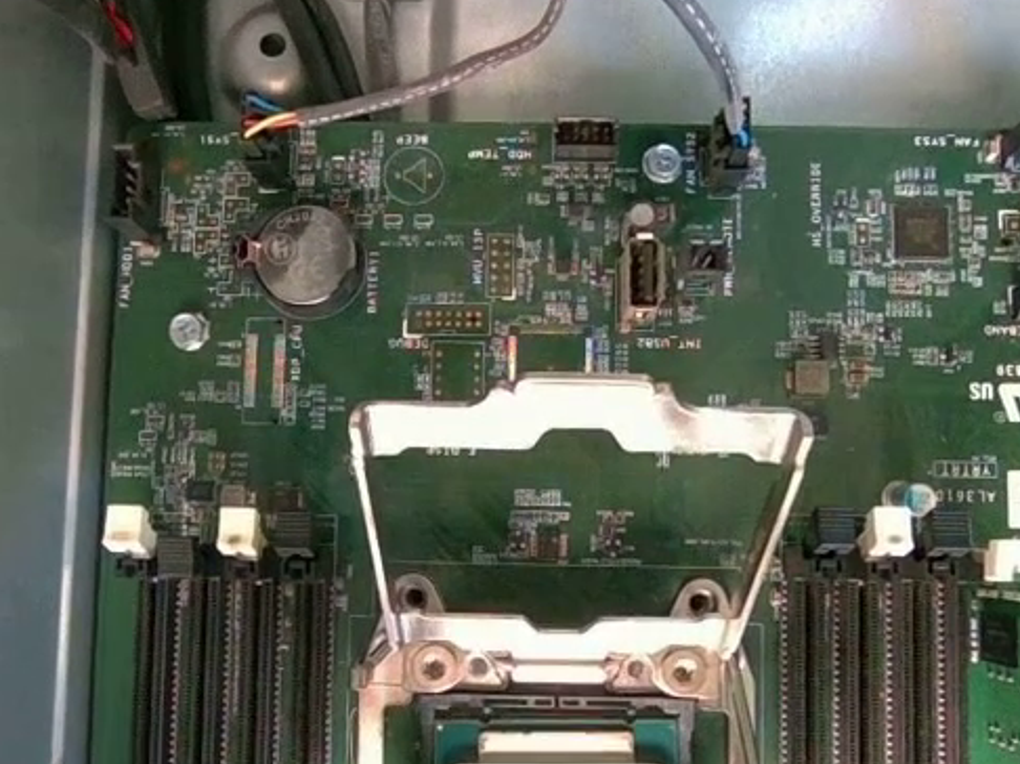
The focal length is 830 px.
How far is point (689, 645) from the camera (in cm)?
15.4
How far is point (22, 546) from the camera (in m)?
0.143
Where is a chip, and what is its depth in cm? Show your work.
Location: (918, 221)
Edge pixels: (893, 231), (949, 231)
Size in the image = 949 - 893 = 56 px
Actual size ~ 1.1 cm
Depth = focal length * actual size / size in the image = 830 * 1.1 / 56 = 16.3 cm
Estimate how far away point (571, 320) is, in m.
0.165
